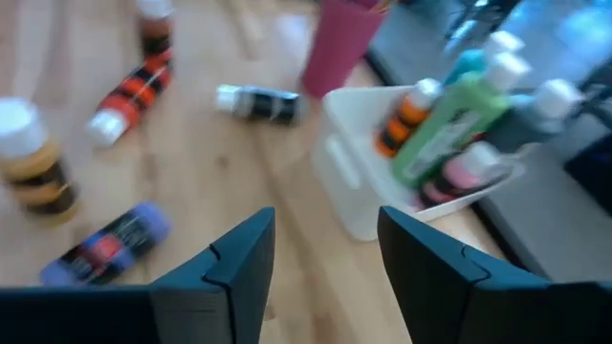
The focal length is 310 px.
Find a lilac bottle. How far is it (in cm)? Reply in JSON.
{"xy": [97, 261], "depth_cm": 19.9}
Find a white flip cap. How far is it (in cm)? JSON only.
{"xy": [24, 135], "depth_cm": 17.0}
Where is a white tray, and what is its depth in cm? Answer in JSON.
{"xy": [361, 186], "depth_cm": 26.3}
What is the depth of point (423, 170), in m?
0.34
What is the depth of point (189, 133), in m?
0.32
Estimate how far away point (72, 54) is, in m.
0.34
